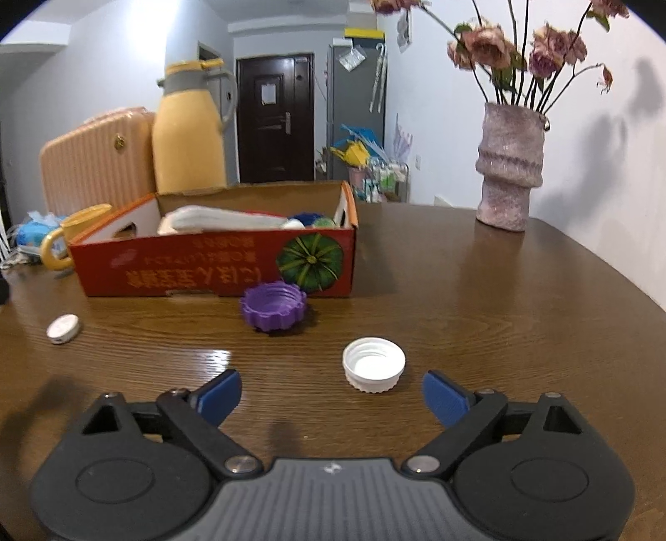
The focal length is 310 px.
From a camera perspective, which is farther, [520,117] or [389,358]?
[520,117]

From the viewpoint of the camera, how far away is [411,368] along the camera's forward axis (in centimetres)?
21.5

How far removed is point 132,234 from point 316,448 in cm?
41.4

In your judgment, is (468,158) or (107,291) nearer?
(107,291)

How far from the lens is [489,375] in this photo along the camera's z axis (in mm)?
205

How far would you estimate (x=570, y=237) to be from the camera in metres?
0.53

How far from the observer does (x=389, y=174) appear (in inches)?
72.69

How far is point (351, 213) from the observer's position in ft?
0.96

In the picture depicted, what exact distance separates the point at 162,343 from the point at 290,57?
4860 mm

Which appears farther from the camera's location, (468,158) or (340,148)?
(340,148)

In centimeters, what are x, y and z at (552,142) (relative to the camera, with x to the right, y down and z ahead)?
(53.4, -38.7, 54.5)

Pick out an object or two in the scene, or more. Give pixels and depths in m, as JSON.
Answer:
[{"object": "open white cap", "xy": [374, 369], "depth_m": 0.197}]

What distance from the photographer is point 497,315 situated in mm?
273

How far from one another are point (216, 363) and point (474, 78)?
4.251ft

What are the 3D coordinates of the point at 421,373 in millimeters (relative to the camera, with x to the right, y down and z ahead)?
(62, 52, 211)

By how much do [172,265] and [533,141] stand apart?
22.64 inches

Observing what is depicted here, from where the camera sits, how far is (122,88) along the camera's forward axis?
1832 millimetres

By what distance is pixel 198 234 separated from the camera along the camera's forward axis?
0.829ft
